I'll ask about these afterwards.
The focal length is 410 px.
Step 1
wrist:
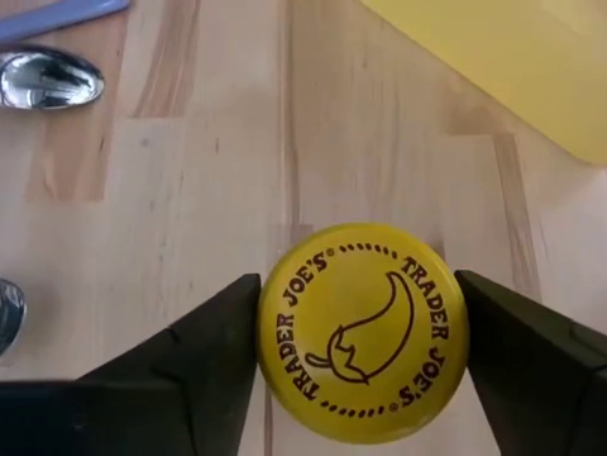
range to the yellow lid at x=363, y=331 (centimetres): 9.0
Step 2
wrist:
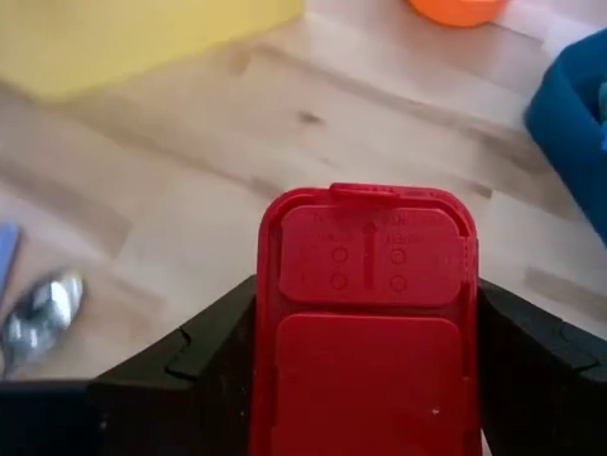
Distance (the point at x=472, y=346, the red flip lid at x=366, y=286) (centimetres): 2.6
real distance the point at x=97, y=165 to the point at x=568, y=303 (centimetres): 37.1
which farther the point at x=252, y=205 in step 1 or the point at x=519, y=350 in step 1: point at x=252, y=205 in step 1
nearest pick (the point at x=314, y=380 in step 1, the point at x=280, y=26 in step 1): point at x=314, y=380 in step 1
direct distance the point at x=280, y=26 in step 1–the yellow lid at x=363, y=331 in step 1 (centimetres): 21.1
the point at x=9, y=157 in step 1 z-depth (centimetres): 23.5
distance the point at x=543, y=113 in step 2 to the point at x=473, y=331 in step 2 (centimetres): 27.5
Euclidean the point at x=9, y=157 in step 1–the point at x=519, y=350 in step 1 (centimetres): 26.5
